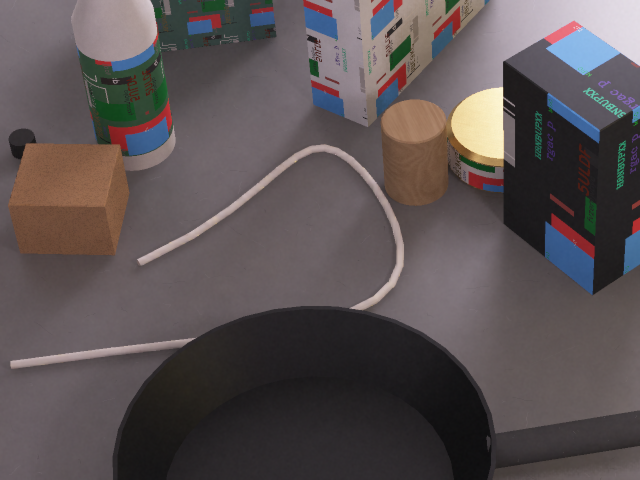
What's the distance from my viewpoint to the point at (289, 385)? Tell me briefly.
About 4.3 feet from the camera.
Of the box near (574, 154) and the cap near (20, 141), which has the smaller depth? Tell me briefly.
I'd say the box.
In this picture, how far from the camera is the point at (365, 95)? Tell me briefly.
That's 4.8 feet.
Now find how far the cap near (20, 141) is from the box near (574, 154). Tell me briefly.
The distance is about 1.5 feet.
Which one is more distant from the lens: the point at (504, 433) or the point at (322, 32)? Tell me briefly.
The more distant is the point at (322, 32).
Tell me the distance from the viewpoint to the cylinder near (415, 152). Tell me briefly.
Approximately 4.5 feet.
